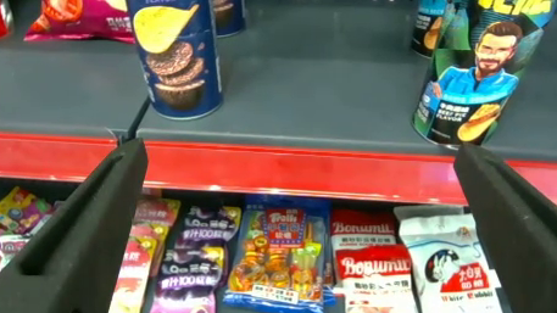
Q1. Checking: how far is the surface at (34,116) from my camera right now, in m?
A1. It's about 0.353 m away.

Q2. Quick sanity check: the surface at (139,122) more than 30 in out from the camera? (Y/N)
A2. N

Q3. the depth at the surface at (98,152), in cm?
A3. Maybe 33.9 cm.

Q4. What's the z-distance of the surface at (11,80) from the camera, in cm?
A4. Around 39.9 cm.

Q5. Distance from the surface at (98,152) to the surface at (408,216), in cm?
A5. Roughly 55.4 cm in a straight line.

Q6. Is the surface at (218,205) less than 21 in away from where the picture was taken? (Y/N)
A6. N

